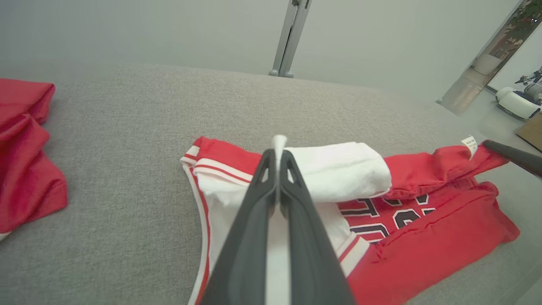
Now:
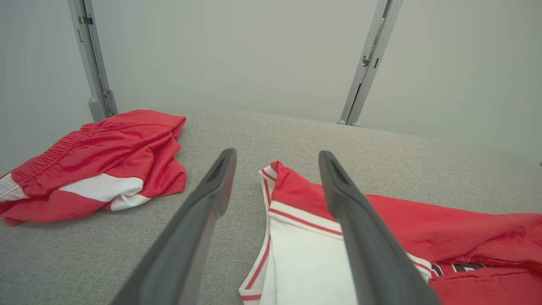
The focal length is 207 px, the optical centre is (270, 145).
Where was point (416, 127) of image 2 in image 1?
[343, 74]
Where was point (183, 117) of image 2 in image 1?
[50, 85]
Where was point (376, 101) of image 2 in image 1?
[307, 48]
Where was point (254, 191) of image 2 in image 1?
[178, 184]
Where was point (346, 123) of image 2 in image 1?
[279, 73]
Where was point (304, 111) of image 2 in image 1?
[232, 60]
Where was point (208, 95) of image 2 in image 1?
[101, 43]
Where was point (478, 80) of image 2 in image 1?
[397, 26]
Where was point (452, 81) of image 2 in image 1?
[376, 26]
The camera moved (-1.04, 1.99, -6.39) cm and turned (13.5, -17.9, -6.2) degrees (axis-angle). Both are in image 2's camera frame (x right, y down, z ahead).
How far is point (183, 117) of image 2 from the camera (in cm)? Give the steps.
Same point in image 1: (50, 85)
Lens distortion: too large to triangulate
Depth ≈ 36.7 cm
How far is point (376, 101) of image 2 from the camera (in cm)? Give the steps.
Same point in image 1: (307, 48)
Lens distortion: small
Without the rotation = (307, 48) rotated by (-13.5, 17.9, 6.2) degrees = (383, 103)
Disparity in x = 383 − 376 = 7 px, too small to triangulate
Depth ≈ 84.3 cm
